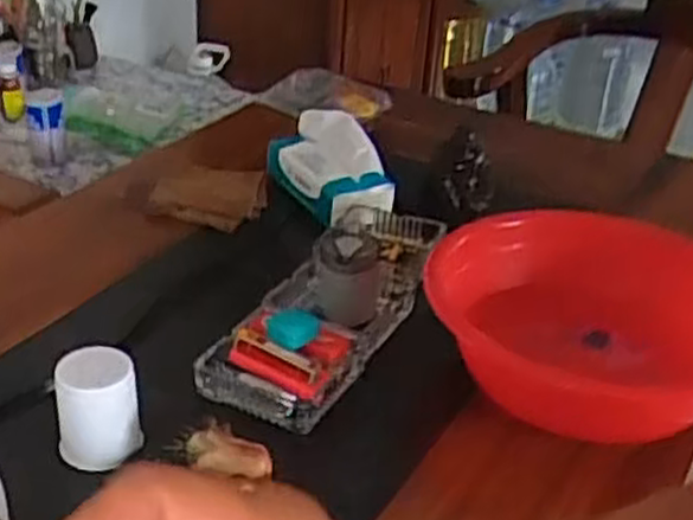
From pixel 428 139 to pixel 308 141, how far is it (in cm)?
20.3

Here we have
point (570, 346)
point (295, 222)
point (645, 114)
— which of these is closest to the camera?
point (570, 346)

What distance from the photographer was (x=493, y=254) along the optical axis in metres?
0.912

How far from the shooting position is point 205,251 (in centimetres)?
103.1

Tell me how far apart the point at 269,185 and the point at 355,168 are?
0.356ft

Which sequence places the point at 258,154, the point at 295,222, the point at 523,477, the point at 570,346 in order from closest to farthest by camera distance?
the point at 523,477 → the point at 570,346 → the point at 295,222 → the point at 258,154

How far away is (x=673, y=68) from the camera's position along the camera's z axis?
1930 millimetres

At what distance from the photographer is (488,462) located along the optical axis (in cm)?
74.4

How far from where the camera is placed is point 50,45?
1.854 metres

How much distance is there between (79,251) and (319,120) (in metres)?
0.362

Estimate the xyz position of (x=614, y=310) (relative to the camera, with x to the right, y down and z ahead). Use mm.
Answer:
(254, 49, 890)

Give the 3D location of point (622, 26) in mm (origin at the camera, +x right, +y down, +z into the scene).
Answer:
(600, -508, 2062)

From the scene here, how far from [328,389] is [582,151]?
748 millimetres

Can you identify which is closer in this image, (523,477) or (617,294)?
(523,477)

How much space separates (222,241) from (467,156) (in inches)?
12.83

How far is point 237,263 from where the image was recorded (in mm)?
1032

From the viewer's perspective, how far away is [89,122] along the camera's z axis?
159.7 centimetres

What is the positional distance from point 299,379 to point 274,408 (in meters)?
0.033

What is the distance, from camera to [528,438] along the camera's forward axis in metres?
0.766

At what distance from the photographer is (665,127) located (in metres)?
1.823

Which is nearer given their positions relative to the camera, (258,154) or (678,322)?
(678,322)

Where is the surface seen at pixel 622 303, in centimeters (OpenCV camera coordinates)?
(26.3, 4.2, 89.3)

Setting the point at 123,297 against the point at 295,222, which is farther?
the point at 295,222
